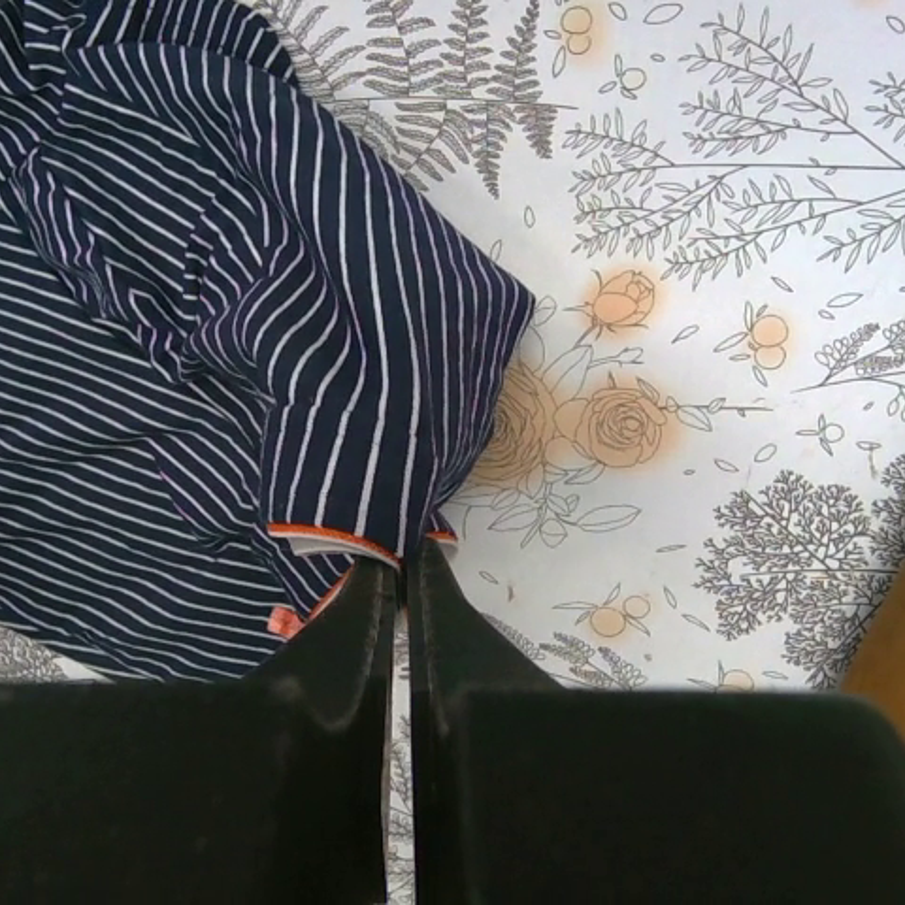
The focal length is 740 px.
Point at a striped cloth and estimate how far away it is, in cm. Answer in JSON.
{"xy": [187, 357], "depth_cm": 25.1}
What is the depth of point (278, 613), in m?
0.27
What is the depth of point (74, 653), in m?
0.30
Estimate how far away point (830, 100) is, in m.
0.21
